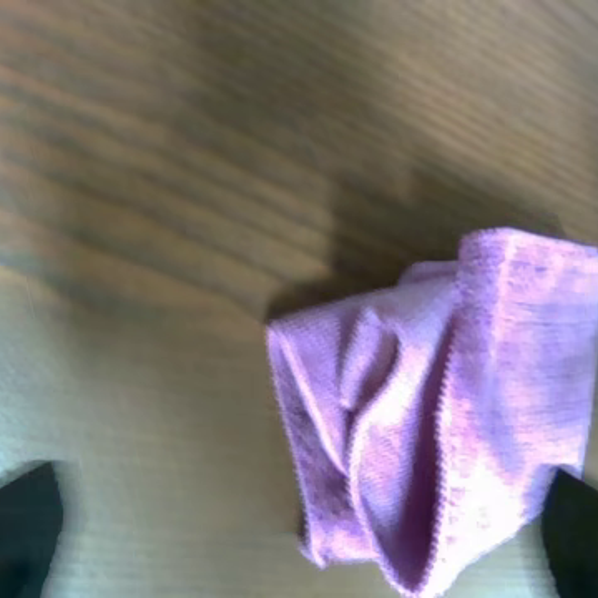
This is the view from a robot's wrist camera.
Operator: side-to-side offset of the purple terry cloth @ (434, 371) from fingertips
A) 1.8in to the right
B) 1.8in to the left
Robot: A
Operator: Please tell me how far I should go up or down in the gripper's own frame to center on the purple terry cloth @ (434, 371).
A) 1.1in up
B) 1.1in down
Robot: B
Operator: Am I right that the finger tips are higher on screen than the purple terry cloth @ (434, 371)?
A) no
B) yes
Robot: A
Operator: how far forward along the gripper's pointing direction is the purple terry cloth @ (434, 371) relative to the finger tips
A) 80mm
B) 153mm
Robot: A
